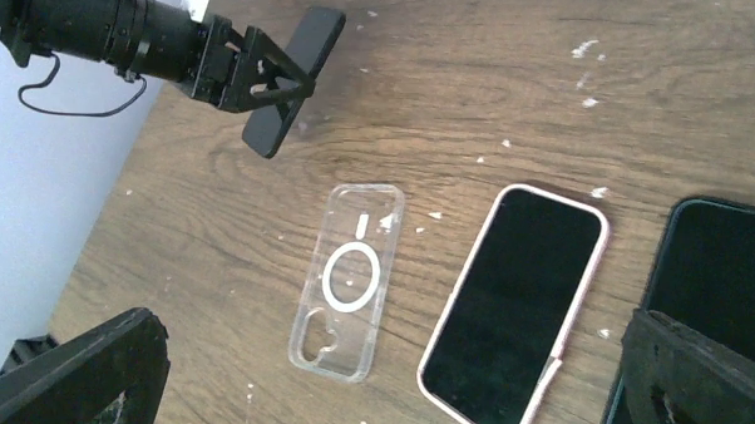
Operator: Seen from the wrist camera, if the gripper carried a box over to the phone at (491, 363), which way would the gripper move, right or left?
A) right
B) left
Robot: A
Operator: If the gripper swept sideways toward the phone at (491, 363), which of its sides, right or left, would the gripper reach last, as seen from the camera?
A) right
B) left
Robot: A
